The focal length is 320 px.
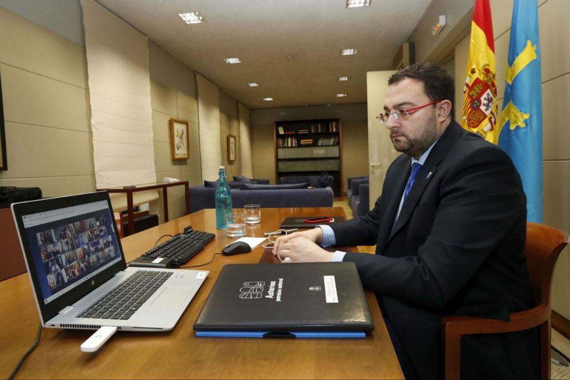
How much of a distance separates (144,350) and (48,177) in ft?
10.3

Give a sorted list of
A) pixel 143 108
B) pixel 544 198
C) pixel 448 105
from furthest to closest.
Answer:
pixel 143 108 > pixel 544 198 > pixel 448 105

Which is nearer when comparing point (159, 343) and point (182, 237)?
point (159, 343)

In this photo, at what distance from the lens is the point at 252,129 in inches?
408

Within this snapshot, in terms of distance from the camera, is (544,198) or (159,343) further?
(544,198)

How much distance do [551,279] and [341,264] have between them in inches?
23.3

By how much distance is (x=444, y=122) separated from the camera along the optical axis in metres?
1.14

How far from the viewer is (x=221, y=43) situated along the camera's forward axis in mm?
4809

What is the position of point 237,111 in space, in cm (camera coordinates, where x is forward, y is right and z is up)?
(896, -133, 220)

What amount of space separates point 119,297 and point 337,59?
19.1 ft

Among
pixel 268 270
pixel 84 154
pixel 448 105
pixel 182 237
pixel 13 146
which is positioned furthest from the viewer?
pixel 84 154

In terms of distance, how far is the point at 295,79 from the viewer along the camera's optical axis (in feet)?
22.9

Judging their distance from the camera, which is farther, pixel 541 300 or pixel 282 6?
pixel 282 6

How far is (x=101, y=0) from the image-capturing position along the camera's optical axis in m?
3.58

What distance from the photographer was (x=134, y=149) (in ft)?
14.0

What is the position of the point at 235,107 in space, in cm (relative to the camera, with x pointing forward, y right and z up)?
(883, -136, 225)

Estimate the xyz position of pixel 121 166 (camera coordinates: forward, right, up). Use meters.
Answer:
(3.99, -2.03, 0.29)

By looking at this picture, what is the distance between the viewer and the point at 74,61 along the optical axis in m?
3.31

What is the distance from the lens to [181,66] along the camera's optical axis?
5664 millimetres

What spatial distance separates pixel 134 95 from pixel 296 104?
244 inches

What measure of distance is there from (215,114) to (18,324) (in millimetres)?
6787

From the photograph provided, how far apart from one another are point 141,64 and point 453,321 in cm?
483

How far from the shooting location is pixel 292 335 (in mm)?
601
